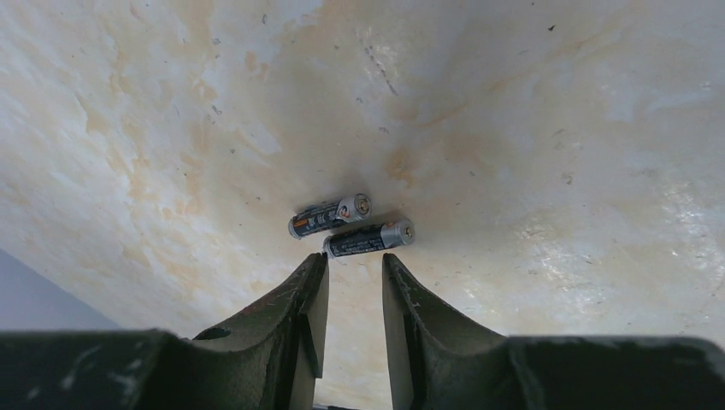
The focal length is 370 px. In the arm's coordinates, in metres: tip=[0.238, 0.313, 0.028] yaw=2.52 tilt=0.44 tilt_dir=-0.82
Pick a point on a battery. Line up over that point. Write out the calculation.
Battery: at (326, 217)
Going straight down, the gripper lands at: (359, 247)
Error right in the image ≈ -0.013 m
Error up in the image ≈ 0.015 m
Image right, in the arm's axes = (cos(yaw), sin(yaw)) = (cos(2.52), sin(2.52)) = (-0.813, 0.582)
Image up, in the arm's axes = (-sin(yaw), cos(yaw)) = (-0.582, -0.813)
Move = error right · image right + error up · image up = -0.013 · (-0.813, 0.582) + 0.015 · (-0.582, -0.813) = (0.002, -0.020) m
Target = tip + move = (0.238, 0.313) + (0.002, -0.020) = (0.240, 0.293) m
Distance to move = √(0.002² + (-0.020)²) = 0.02010 m
Lined up before moving (within 0.02 m)? 0.02010 ≥ 0.02, so no
